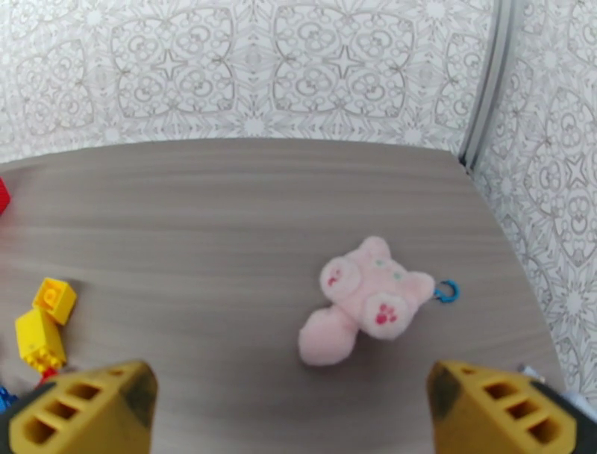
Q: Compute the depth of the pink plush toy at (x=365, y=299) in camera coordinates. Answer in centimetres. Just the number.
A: 19.4
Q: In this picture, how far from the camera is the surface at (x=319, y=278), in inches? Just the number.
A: 9.9
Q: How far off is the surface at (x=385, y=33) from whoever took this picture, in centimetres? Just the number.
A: 33.9
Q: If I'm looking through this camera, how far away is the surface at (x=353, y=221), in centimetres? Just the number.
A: 30.3
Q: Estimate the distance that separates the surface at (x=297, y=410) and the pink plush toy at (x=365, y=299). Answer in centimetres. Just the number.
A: 8.5
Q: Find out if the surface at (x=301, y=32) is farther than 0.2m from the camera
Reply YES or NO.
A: YES
